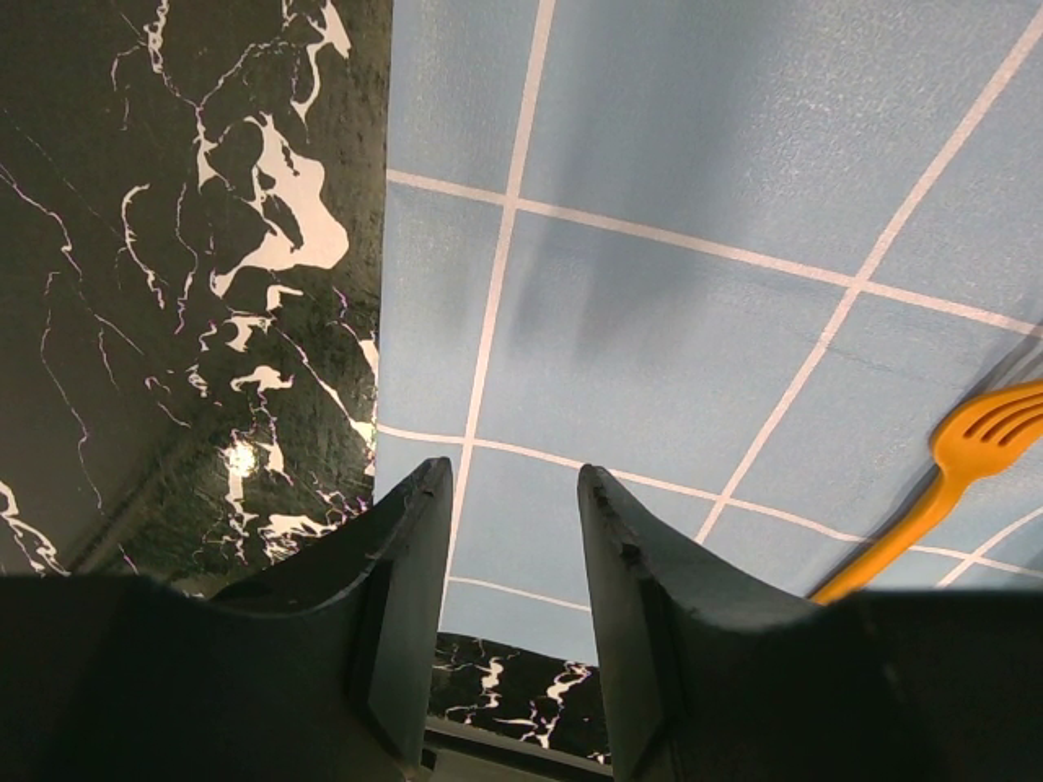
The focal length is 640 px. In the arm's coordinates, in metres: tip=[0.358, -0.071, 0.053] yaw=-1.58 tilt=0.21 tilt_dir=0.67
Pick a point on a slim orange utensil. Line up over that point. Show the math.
Slim orange utensil: pixel (994, 427)
Where the gripper would land: (537, 373)
Offset right in the picture ≈ 0.120 m
Offset up in the picture ≈ 0.001 m
Picture right, in the arm's axes = (cos(yaw), sin(yaw)) = (cos(-1.58), sin(-1.58)) = (-0.009, -1.000)
Picture up, in the arm's axes = (-sin(yaw), cos(yaw)) = (1.000, -0.009)
Move = offset right × picture right + offset up × picture up = 0.120 × (-0.009, -1.000) + 0.001 × (1.000, -0.009) = (0.000, -0.120) m
Target = tip + move = (0.358, -0.071) + (0.000, -0.120) = (0.358, -0.191) m
Distance to move = √(0.000² + (-0.120)²) = 0.120 m
Lined up before the move (within 0.02 m)? 0.120 ≥ 0.02, so no
